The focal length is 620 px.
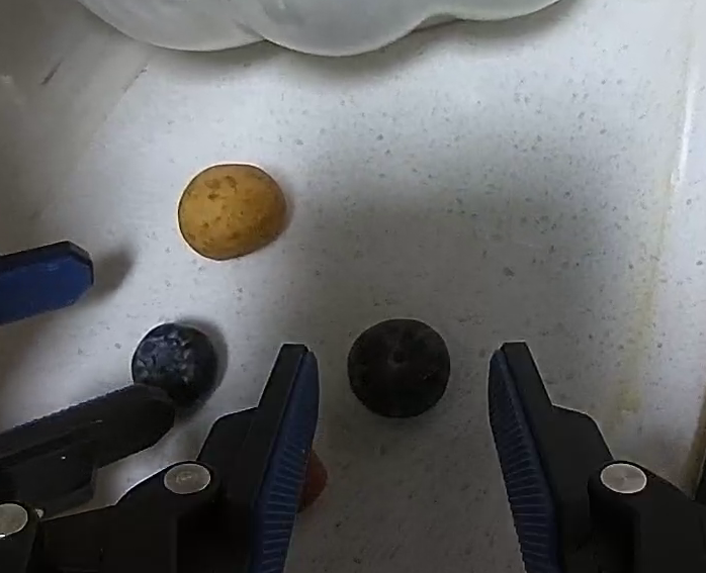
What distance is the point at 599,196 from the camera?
0.503 ft

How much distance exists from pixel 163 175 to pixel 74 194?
3.5 centimetres

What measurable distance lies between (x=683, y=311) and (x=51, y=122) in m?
0.22

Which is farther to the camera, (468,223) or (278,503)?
(468,223)

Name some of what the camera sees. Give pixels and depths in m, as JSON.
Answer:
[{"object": "dark berry", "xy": [400, 365], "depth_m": 0.133}]

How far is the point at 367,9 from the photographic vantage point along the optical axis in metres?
0.14

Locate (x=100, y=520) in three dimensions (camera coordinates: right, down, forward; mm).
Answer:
(-37, 35, 81)

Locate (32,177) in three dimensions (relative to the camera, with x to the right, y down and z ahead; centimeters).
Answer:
(-11.8, -3.6, 20.4)

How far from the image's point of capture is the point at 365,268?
16.0cm

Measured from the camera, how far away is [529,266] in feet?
0.49

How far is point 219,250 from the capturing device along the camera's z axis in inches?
6.14

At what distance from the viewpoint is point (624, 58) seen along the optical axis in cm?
17.1

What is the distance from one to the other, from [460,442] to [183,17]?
0.409ft

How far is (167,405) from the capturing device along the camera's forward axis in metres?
0.13

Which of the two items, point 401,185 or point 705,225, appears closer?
point 705,225

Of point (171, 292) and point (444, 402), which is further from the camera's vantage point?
point (171, 292)

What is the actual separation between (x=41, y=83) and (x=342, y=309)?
17.3 cm

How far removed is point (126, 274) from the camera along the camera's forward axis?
175 millimetres
